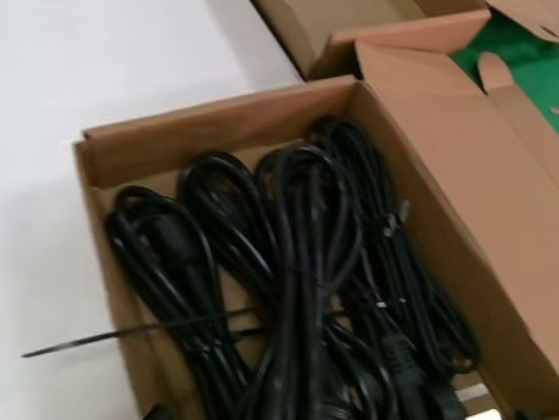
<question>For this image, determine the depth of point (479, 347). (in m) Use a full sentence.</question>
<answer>The z-distance from the camera to point (479, 347) is 0.282 m.</answer>
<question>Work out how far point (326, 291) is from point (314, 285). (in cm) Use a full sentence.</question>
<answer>The distance of point (326, 291) from point (314, 285) is about 1.8 cm.</answer>
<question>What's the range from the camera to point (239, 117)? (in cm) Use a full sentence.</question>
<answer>The depth of point (239, 117) is 30.2 cm.</answer>
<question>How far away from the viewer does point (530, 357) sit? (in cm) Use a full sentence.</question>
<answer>Seen from the camera, point (530, 357) lies at a depth of 26.3 cm.</answer>
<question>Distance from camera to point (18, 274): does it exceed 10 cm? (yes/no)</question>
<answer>Yes.</answer>
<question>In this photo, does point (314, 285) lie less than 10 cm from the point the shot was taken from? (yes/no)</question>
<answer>No.</answer>
